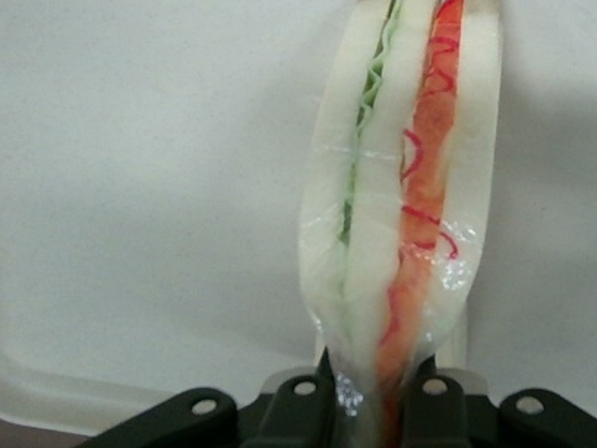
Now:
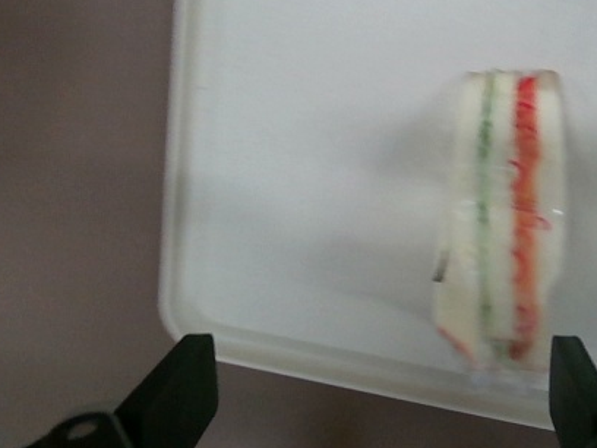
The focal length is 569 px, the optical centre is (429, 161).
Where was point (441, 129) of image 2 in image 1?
[323, 85]
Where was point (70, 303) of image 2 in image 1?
out of view
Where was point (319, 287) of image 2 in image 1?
[169, 320]
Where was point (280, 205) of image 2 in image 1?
[99, 204]
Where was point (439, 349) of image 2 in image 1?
hidden
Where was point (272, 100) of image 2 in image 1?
[69, 45]
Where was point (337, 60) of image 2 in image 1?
out of view
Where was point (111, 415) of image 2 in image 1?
on the gripper
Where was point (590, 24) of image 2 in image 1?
out of view
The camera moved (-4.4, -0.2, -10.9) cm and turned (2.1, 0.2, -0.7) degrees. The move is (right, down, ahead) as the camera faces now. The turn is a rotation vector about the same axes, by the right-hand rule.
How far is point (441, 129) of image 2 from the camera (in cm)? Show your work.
Same point in image 1: (323, 85)
Lens distortion: small
Without the rotation = (323, 85) rotated by (-2.1, -0.2, 0.7) degrees = (322, 105)
Disparity in x = 322 - 441 = -119 px
Pixels from centre = 322 - 429 = -107 px
Depth = (focal length * move right - pixels from centre * move ahead) / disparity = (569 * (-4.4) - (-107) * (-10.9)) / (-119) = (-2503.6 - 1166.3) / (-119) = -3669.9 / (-119) = 30.8 cm
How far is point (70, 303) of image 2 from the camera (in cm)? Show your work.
Same point in image 1: out of view, so can't triangulate
Estimated depth ≈ 35.8 cm
